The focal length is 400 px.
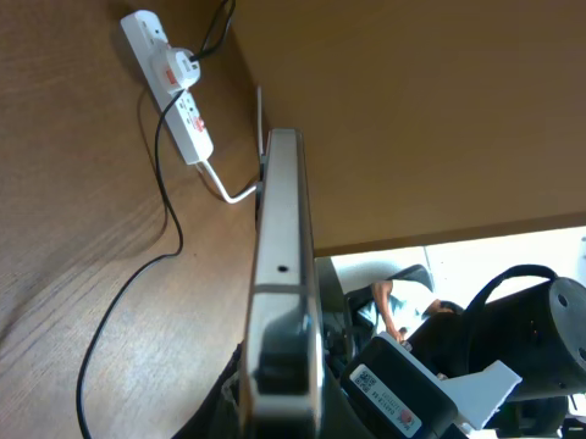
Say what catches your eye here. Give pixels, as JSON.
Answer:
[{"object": "thin black charger cable", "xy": [126, 283]}]

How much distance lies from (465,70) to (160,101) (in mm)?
604

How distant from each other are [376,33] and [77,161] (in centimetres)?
65.0

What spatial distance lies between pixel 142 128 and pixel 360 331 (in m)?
2.255

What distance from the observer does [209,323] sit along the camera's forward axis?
537 mm

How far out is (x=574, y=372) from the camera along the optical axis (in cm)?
19.1

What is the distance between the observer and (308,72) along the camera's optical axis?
870 millimetres

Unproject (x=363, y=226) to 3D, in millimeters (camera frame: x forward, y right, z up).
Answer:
(1017, 178, -17)

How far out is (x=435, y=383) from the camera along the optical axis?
0.516 feet

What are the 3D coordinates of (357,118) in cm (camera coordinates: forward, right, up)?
(88.9, 14.3, 22.5)

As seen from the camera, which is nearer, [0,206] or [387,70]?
[0,206]

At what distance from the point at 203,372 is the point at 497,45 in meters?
0.780

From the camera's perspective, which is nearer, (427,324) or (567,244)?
(427,324)

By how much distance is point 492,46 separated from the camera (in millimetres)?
767

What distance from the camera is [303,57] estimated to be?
2.813 feet

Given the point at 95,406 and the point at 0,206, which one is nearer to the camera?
the point at 0,206

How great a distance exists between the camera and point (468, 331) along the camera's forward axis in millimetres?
241

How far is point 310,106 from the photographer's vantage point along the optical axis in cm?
90.2
